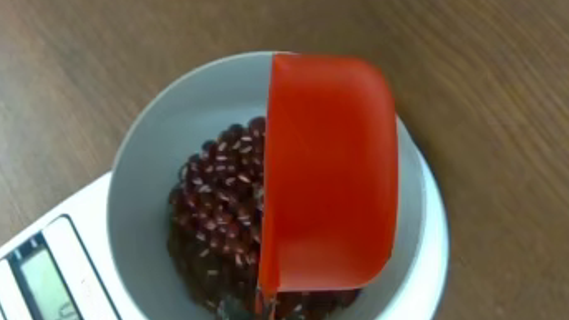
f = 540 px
(1) How far does the camera sit from the spot at [120, 83], in cm?
Solution: 31.7
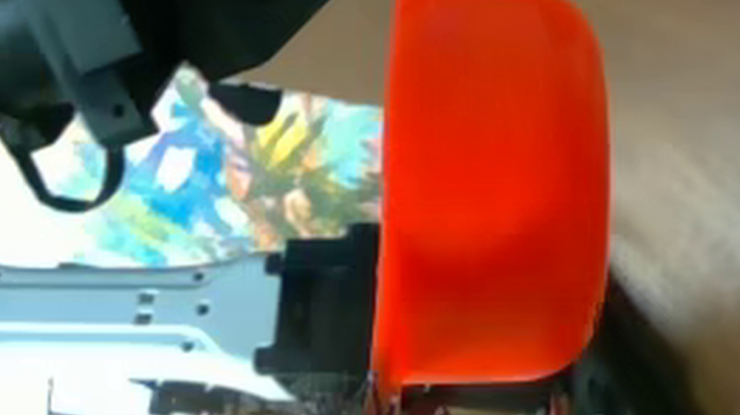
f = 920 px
(2) How far does the camera sit from the spot at [38, 122], in cm?
Solution: 23.6
